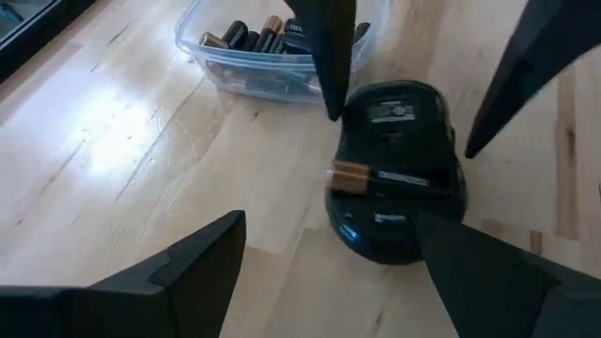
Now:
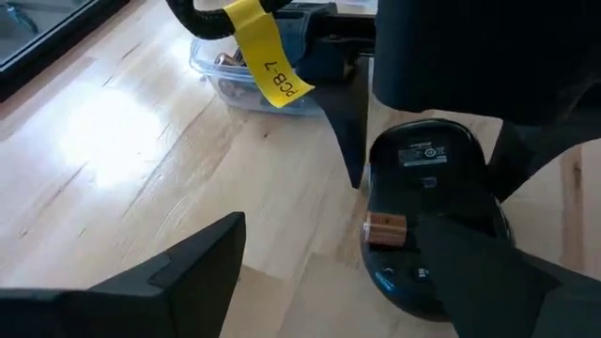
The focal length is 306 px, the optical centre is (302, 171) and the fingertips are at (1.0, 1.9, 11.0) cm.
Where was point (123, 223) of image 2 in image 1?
[117, 208]
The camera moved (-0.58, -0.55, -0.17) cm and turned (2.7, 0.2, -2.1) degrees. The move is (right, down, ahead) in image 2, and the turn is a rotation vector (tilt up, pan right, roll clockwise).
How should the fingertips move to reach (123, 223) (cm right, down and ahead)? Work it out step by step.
In image 1: (117, 208)
Lens distortion: small
Corrected for the turn = (117, 208) rotated by (-2.7, -0.2, 2.1) degrees = (113, 216)
Parallax in x = 113 − 123 = -10 px
Pixels from centre = 113 − 302 = -189 px
Depth = (focal length × move right − pixels from centre × move ahead) ÷ parallax = (306 × (-0.58) − (-189) × (-0.17)) ÷ (-10) = (-177.48 − 32.13) ÷ (-10) = -209.61 ÷ (-10) = 21.0 cm
Right of the camera ≈ -12.5 cm
Down from the camera ≈ 3.6 cm
From the fingertips = (right, down, depth) − fingertips = (-12.5, 3.6, 21.0) − (1.0, 1.9, 11.0) = (-13.5, 1.7, 10.0) cm
Between the fingers? no
